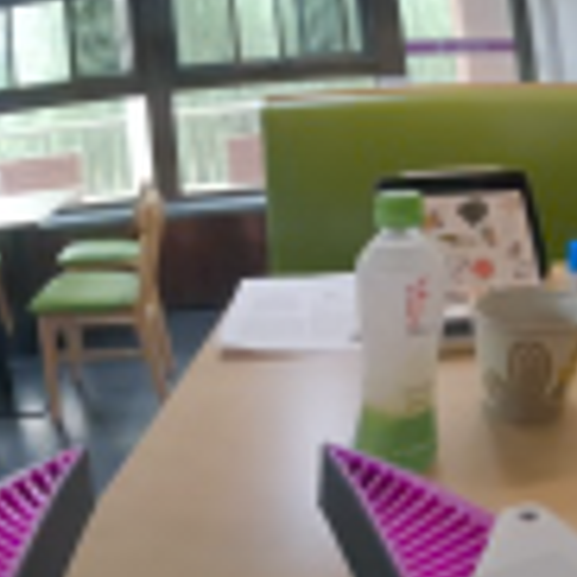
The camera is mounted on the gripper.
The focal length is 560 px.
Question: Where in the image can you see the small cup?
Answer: (535,345)

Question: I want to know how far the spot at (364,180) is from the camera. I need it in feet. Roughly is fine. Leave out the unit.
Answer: 4

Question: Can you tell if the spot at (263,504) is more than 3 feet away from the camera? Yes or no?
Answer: No.

